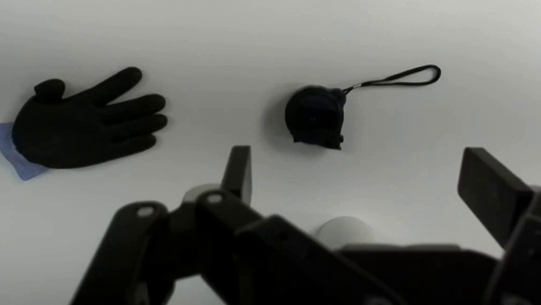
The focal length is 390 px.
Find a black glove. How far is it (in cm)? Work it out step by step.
Pixel: (73, 132)
Edge pixels: (12, 131), (162, 108)
Size in pixels = sqrt((162 - 12)^2 + (131 - 108)^2) = 152 px
Real size ≈ 15.6 cm
Distance from the camera = focal length * real size / size in pixels = 390 * 15.6 / 152 = 40.0 cm
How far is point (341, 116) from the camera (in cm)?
39.4
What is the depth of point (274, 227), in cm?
9.5
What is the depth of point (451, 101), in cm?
41.5
